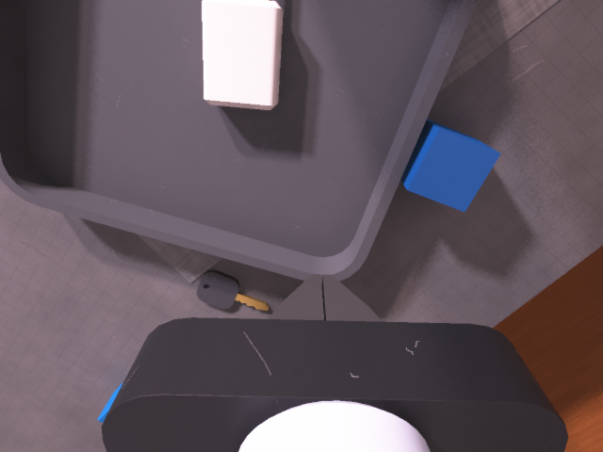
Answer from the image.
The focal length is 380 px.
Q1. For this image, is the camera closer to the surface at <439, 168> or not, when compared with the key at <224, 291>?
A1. yes

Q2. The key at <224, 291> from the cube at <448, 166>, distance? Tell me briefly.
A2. About 14.6 cm.

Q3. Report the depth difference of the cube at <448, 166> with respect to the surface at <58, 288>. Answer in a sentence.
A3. That's about -7.6 cm.

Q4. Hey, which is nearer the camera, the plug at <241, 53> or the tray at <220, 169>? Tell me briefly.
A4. Should be the plug.

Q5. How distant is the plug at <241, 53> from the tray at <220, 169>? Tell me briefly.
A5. Estimated: 6.1 cm.

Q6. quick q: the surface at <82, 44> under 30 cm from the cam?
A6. yes

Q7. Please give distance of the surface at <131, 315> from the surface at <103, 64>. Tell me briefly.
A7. Around 15.3 cm, point to point.

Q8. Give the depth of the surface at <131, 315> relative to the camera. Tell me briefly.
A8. Around 24.9 cm.

